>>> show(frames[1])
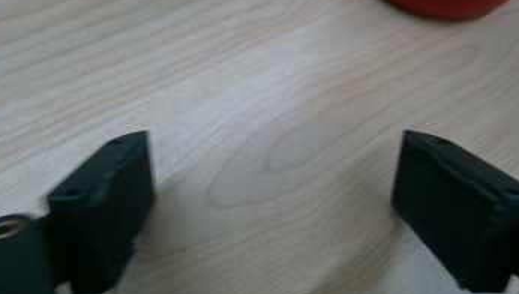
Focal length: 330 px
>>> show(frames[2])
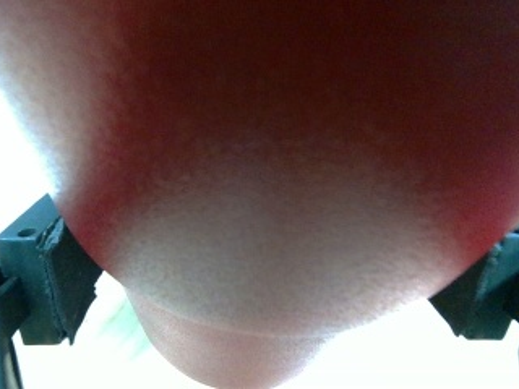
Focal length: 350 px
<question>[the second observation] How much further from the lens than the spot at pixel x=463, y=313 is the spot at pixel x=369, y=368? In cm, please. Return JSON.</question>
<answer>{"value_cm": 11.2}</answer>
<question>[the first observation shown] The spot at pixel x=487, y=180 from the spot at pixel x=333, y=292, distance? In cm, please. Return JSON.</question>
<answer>{"value_cm": 5.8}</answer>
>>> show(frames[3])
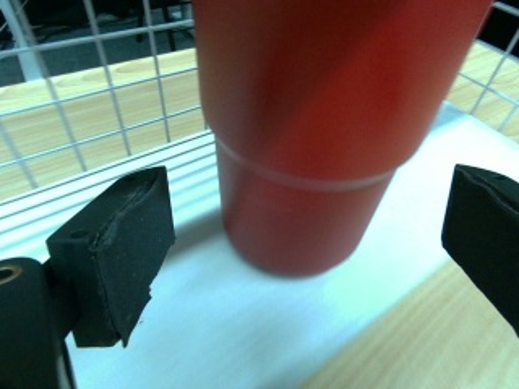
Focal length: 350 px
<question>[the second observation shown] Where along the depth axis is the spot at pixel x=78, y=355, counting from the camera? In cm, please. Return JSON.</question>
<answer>{"value_cm": 17.6}</answer>
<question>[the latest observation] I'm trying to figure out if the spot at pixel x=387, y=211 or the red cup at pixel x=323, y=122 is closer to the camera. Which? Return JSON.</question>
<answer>{"value": "red cup at pixel x=323, y=122"}</answer>
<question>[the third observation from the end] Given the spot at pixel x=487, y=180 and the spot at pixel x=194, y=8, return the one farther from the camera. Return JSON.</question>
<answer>{"value": "spot at pixel x=194, y=8"}</answer>
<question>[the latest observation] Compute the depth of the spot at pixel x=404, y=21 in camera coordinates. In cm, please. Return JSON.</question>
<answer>{"value_cm": 7.0}</answer>
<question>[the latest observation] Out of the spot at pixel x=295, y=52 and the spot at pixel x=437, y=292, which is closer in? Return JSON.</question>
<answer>{"value": "spot at pixel x=295, y=52"}</answer>
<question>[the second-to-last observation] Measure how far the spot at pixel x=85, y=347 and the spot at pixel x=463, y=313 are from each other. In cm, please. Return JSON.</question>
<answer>{"value_cm": 17.8}</answer>
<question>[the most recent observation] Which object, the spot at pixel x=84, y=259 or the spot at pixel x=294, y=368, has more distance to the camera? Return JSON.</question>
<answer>{"value": "spot at pixel x=294, y=368"}</answer>
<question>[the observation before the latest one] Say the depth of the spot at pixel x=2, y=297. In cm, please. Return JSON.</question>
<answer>{"value_cm": 6.3}</answer>
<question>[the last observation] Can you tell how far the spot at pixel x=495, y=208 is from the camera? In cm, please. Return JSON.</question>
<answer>{"value_cm": 7.9}</answer>
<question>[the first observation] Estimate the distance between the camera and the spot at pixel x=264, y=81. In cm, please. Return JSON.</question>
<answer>{"value_cm": 13.3}</answer>
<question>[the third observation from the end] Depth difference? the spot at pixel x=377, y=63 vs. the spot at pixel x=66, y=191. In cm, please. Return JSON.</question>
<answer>{"value_cm": 7.4}</answer>
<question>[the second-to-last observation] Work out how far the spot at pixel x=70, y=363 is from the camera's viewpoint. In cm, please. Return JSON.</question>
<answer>{"value_cm": 17.3}</answer>
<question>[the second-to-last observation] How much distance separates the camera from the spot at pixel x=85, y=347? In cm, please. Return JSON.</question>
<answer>{"value_cm": 18.0}</answer>
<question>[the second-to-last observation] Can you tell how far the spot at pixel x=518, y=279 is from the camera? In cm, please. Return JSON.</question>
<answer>{"value_cm": 7.6}</answer>
